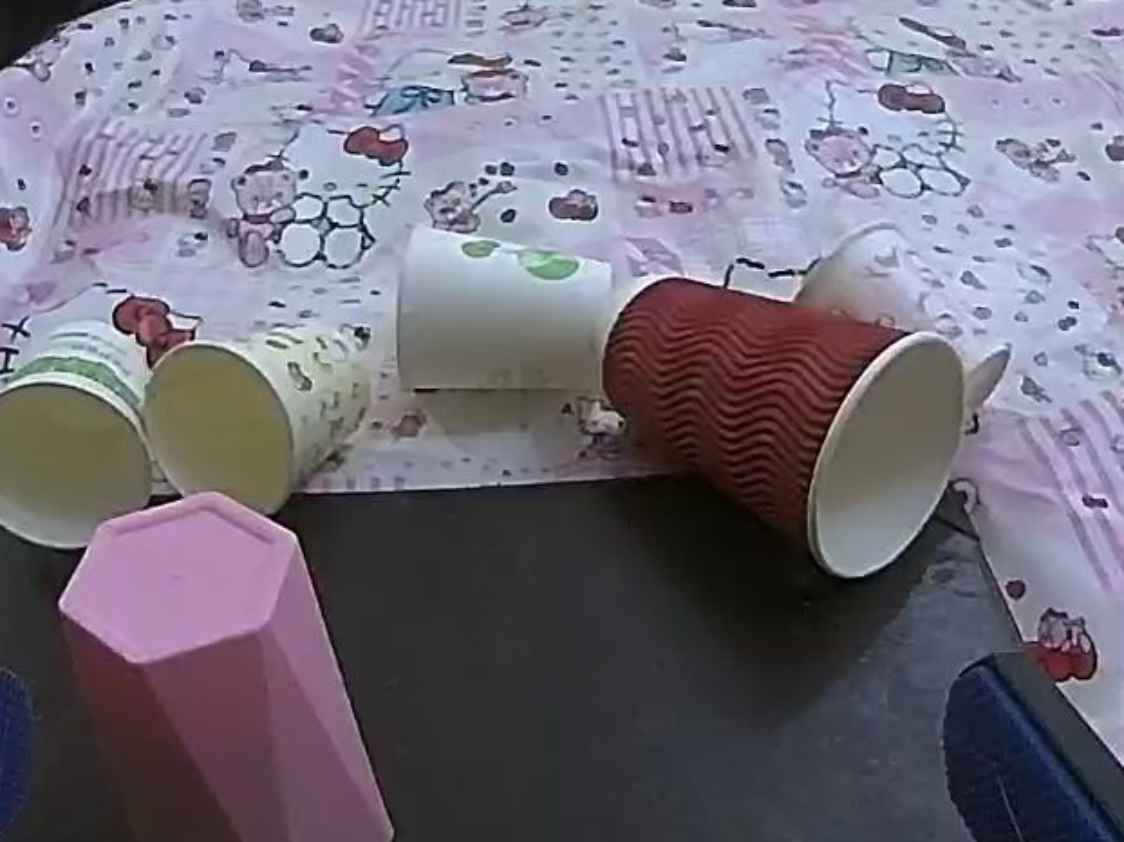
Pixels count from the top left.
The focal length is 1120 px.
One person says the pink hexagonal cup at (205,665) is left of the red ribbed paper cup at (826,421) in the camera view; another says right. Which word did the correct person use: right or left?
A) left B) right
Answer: A
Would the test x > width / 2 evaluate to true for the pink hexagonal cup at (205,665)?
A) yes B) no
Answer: B
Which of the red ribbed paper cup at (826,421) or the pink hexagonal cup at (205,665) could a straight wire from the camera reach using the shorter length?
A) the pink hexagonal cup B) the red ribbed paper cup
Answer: A
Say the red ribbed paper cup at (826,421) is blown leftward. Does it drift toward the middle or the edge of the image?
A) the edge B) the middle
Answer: B
